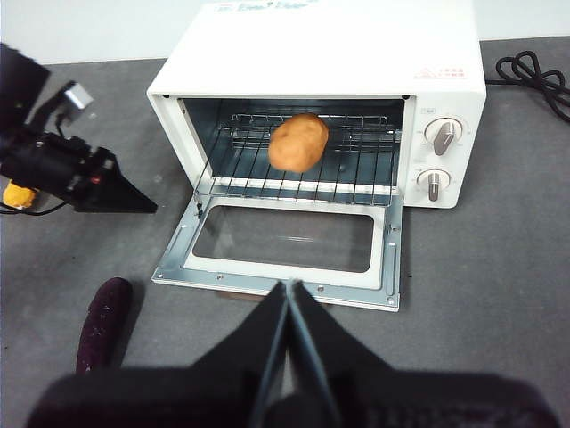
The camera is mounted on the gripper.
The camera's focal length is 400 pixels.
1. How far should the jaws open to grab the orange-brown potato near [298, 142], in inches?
2.7 in
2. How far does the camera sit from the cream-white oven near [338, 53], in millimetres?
454 mm
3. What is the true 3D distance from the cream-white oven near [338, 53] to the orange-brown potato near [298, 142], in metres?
0.108 m
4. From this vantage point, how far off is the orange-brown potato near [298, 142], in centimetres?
47.8 cm
